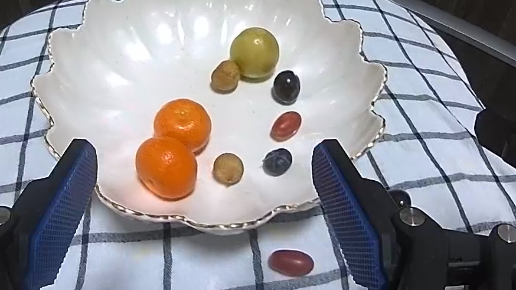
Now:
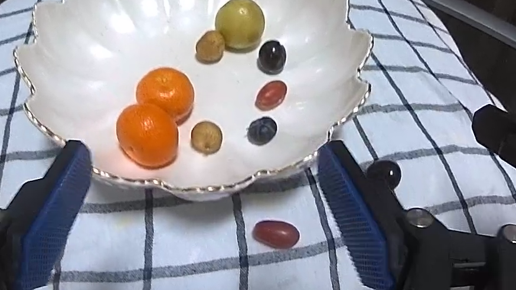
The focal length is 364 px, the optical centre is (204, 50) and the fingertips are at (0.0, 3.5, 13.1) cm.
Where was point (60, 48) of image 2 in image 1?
[76, 76]
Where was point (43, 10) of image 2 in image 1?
[59, 38]
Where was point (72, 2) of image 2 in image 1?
[87, 29]
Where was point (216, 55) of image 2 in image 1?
[231, 85]
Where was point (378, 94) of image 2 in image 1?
[389, 123]
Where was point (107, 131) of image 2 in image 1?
[125, 161]
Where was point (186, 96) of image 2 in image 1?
[204, 128]
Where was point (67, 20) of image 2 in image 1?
[83, 47]
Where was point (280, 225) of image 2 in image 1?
[296, 254]
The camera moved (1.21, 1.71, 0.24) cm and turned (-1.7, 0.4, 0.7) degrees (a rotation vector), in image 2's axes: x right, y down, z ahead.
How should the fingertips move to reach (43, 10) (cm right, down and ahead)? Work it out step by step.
Same point in image 1: (59, 38)
Lens distortion: too large to triangulate
Estimated depth ≈ 29.7 cm
Right of the camera ≈ -14.2 cm
Down from the camera ≈ -3.5 cm
From the fingertips = (right, down, depth) − fingertips = (-14.2, -3.5, 29.7) − (0.0, 3.5, 13.1) = (-14.2, -7.0, 16.6) cm
Between the fingers? no
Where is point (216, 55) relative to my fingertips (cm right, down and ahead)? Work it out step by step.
Same point in image 1: (231, 85)
Lens distortion: small
Without the rotation = (231, 85) rotated by (1.7, -0.4, -0.7) degrees = (229, 74)
Shift in y = 74 − 55 = 19 px
Pixels from centre = 74 − 50 = 24 px
Depth = (focal length × move down − pixels from centre × move ahead) ÷ shift = (364 × 1.71 − 24 × 0.24) ÷ 19 = (622.44 − 5.76) ÷ 19 = 616.68 ÷ 19 = 32.5 cm
Right of the camera = (x − centre x) × depth ÷ focal length = (216 − 204) × 32.5 ÷ 364 = 1.1 cm
Down from the camera = (y − centre y) × depth ÷ focal length = (55 − 50) × 32.5 ÷ 364 = 0.4 cm
From the fingertips = (right, down, depth) − fingertips = (1.1, 0.4, 32.5) − (0.0, 3.5, 13.1) = (1.1, -3.1, 19.4) cm
Between the fingers? no
